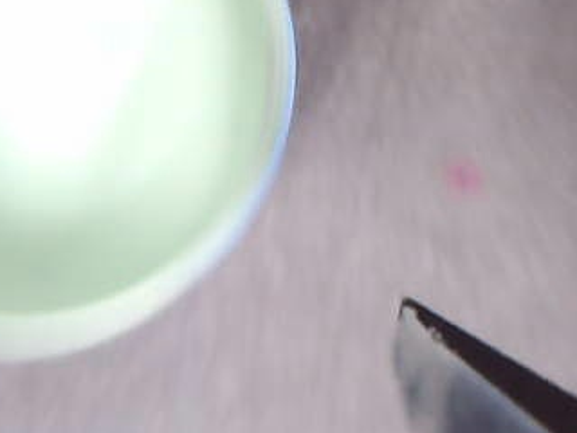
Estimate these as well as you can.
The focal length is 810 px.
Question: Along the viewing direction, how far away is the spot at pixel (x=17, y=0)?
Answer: 240 millimeters

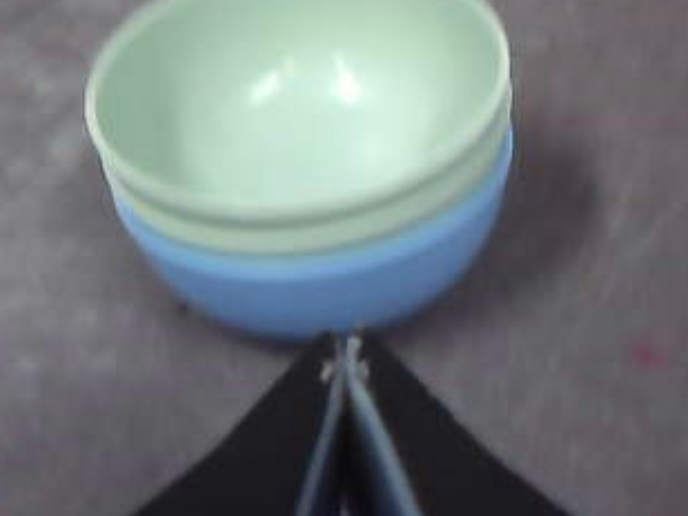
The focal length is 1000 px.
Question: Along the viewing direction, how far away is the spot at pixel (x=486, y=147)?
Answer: 295 millimeters

